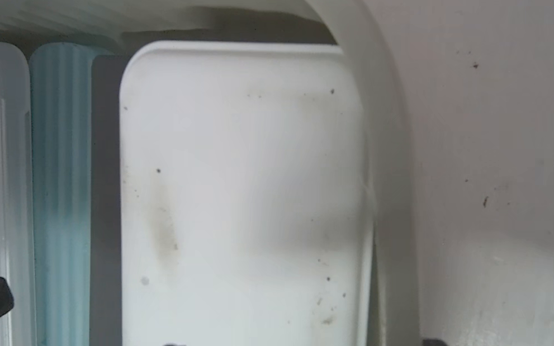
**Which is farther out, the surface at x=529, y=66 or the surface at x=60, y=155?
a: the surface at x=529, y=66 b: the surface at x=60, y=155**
b

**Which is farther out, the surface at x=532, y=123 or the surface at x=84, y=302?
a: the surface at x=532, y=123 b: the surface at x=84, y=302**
b

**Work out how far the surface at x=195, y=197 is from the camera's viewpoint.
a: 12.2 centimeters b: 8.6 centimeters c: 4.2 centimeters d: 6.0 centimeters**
a

